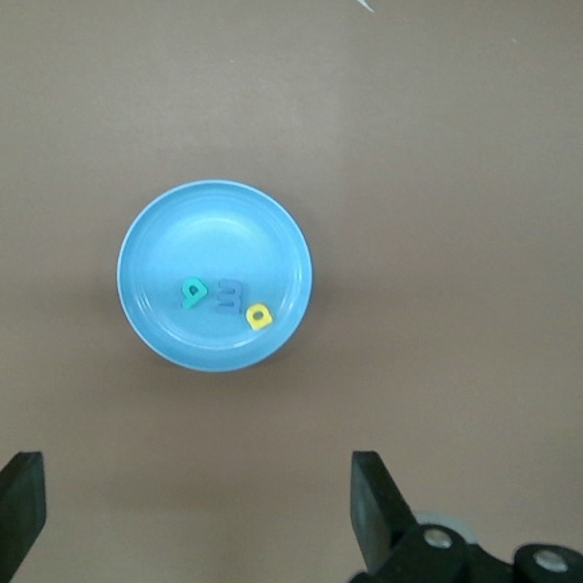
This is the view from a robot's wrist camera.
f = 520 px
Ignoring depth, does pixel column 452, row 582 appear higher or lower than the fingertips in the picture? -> Lower.
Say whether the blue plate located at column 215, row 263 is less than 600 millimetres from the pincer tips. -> Yes.
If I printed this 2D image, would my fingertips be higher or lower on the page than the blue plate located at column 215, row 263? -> Lower.
